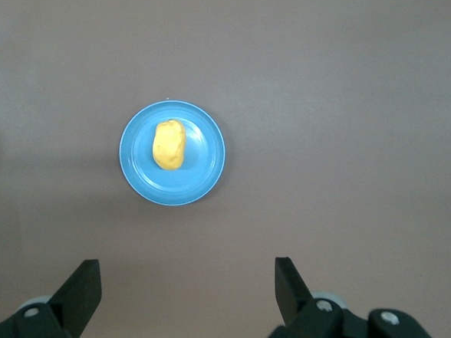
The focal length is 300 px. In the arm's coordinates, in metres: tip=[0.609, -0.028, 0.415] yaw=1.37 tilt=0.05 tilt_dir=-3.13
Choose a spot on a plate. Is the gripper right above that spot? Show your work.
Plate: at (207, 162)
Where the gripper would land: (201, 171)
Offset right in the image ≈ 0.011 m
Offset up in the image ≈ 0.017 m
Image right, in the arm's axes = (cos(yaw), sin(yaw)) = (cos(1.37), sin(1.37)) = (0.199, 0.980)
Image up, in the arm's axes = (-sin(yaw), cos(yaw)) = (-0.980, 0.199)
Move = offset right × image right + offset up × image up = 0.011 × (0.199, 0.980) + 0.017 × (-0.980, 0.199) = (-0.014, 0.014) m
New position = tip + move = (0.609, -0.028) + (-0.014, 0.014) = (0.595, -0.014) m
Length of the move = √((-0.014)² + 0.014²) = 0.01980 m
Lined up (within 0.02 m)? 0.01980 < 0.02, so yes
